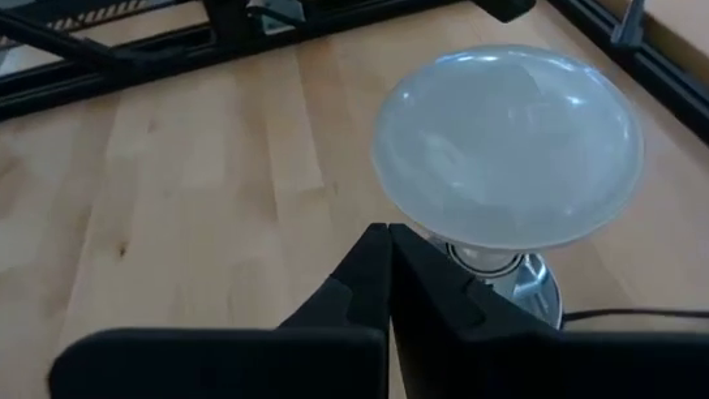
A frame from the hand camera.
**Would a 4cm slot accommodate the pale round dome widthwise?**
No

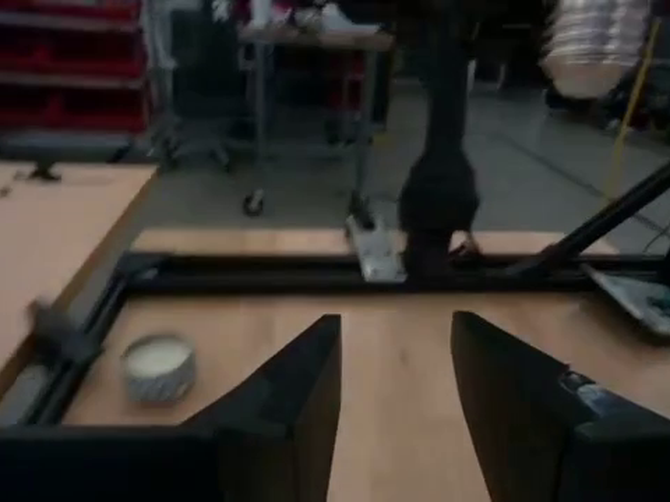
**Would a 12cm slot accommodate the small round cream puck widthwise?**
Yes

